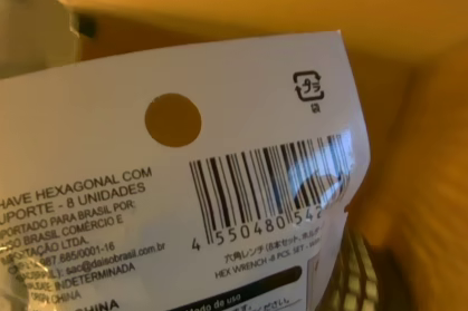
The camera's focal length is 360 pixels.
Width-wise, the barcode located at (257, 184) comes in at 0.014 meters.
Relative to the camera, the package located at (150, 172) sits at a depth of 0.062 meters.
